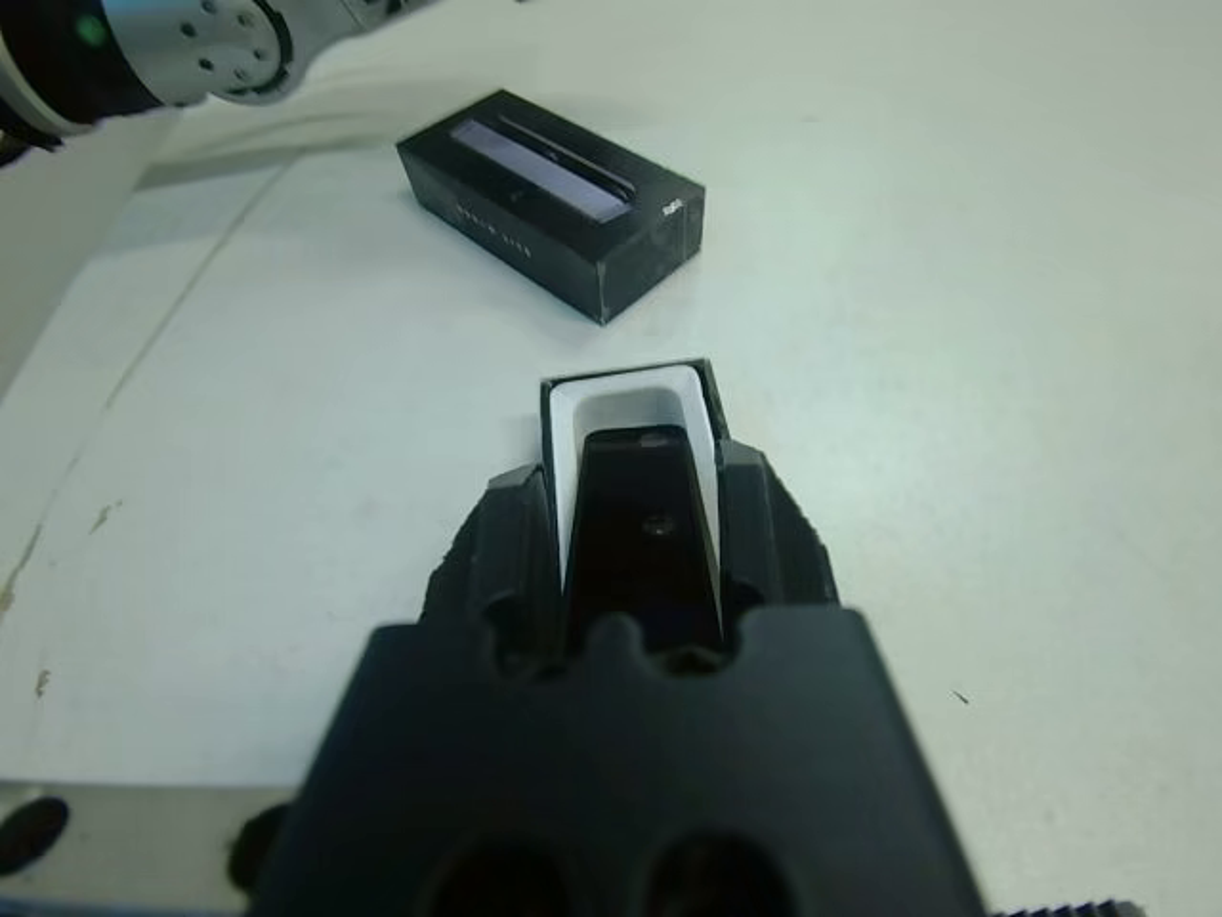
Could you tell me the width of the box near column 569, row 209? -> I'd say 0.057 metres.
